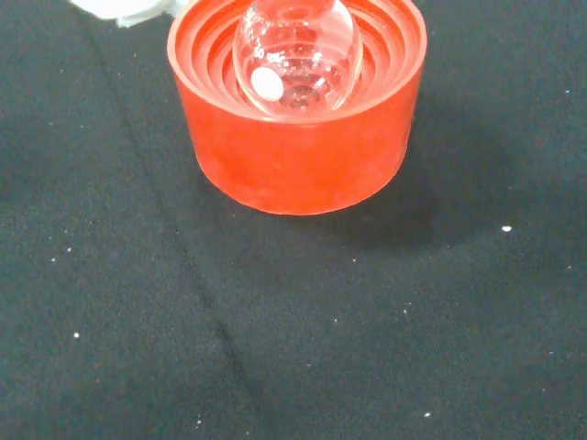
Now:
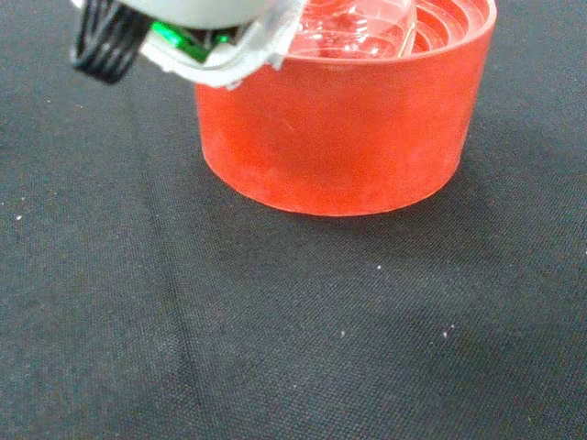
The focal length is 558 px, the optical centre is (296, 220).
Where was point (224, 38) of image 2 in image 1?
moved
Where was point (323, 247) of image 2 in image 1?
[310, 246]
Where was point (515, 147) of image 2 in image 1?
[449, 126]
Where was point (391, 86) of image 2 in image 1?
[350, 130]
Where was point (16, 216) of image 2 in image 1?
[67, 249]
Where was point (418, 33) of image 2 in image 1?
[365, 45]
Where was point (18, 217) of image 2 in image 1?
[68, 250]
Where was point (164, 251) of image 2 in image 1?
[192, 266]
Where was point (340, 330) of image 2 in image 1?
[332, 315]
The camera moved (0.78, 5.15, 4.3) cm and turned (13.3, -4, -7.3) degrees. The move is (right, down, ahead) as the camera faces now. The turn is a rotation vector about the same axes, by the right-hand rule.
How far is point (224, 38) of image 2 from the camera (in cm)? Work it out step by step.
Match in image 1: it moved, so can't triangulate
Depth by eye ≈ 10.3 cm
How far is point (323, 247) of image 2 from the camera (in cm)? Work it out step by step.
Match in image 1: (310, 246)
Lens distortion: small
Without the rotation = (310, 246) rotated by (-13.3, 4, 7.3) degrees = (338, 384)
Disparity in y = 384 - 247 = 137 px
Pixels from centre = 384 - 220 = 164 px
Depth = (focal length * move down - pixels from centre * move ahead) / disparity = (558 * 5.15 - 164 * 4.3) / 137 = (2873.7 - 705.2) / 137 = 2168.5 / 137 = 15.8 cm
